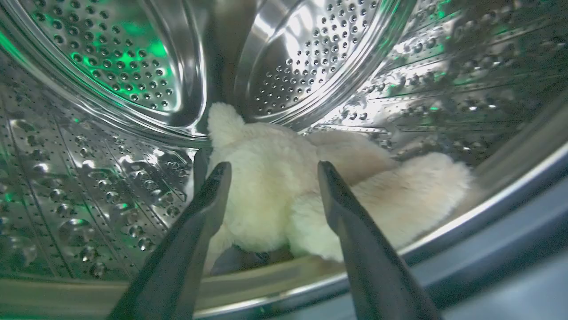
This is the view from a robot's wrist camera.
Looking through the camera, pixel (518, 250) is about 3.9 inches away.
In this image, the depth of pixel (254, 309) is roughly 4.5 inches.
From the viewpoint of this photo, pixel (485, 259) is 4.2 inches away.
Relative to the camera, pixel (283, 297) sits at a depth of 4.7 inches.
The camera sees pixel (329, 297) at a depth of 4.7 inches.
